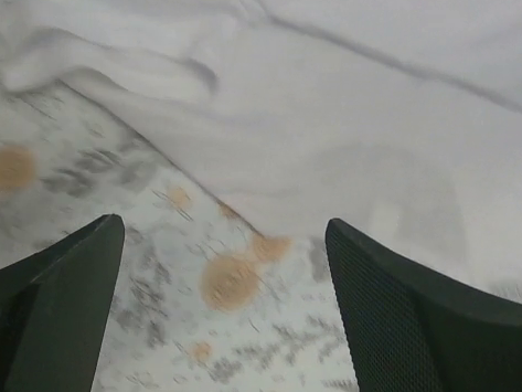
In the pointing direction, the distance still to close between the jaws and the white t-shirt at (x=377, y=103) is 15.8 cm.
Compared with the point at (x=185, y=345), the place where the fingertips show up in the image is higher.
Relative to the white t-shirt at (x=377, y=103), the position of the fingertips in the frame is lower.
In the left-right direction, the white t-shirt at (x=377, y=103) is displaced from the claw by 11.1 cm right.
